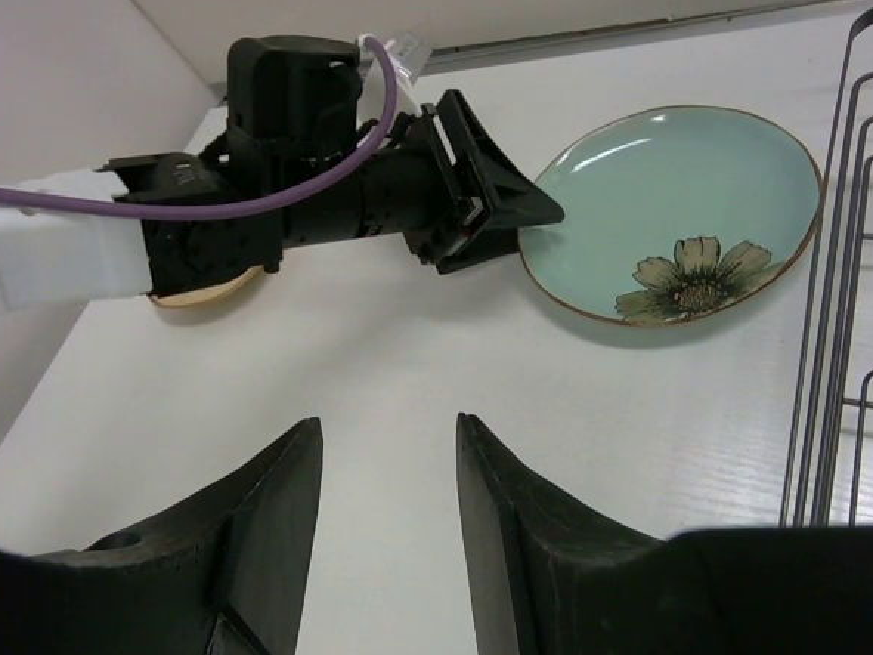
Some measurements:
Please determine whether the pale green plate at <690, 203> exceeds 50 centimeters in straight-line distance from the gripper's fingertips. Return a boolean. -> False
Which way, right or left, should the rack at <838, 371> be shifted to be centred horizontally in the image? -> Left.
Up or down in the image: which way must the rack at <838, 371> move to reach the pale green plate at <690, 203>? -> Up.
